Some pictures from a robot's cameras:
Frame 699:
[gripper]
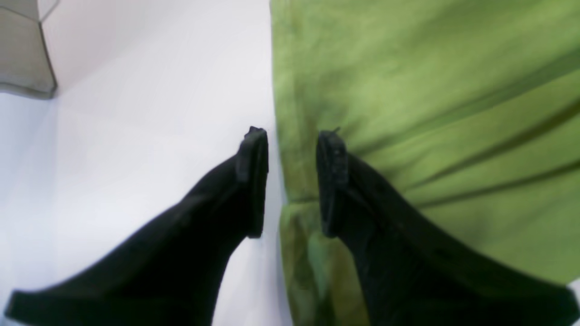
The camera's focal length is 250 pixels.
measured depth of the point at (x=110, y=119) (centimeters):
25.6
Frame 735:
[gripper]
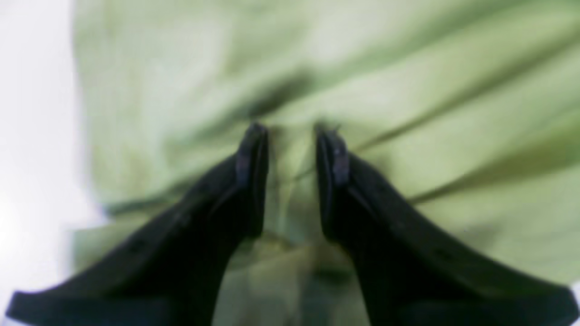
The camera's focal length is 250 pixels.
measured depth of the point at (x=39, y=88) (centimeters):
12.2
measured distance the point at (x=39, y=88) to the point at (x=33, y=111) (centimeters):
1.2
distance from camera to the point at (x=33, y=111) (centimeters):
12.3
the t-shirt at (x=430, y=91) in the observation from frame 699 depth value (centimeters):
16.1
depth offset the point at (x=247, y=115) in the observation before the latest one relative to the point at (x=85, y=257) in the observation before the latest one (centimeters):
-4.4
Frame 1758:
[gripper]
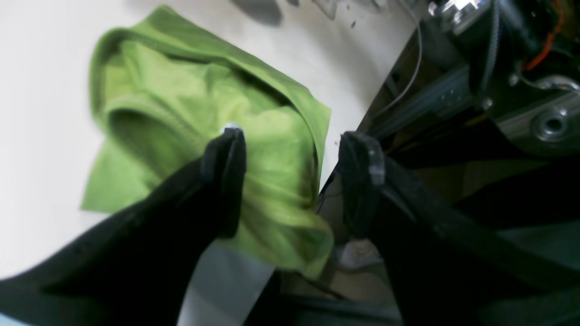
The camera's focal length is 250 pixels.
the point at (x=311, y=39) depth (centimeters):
33.3
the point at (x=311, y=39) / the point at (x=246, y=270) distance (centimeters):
29.6
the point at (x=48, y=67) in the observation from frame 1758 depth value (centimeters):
18.1
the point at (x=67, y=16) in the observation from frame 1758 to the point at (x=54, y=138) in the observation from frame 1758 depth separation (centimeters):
3.5
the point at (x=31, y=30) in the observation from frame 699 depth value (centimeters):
28.3
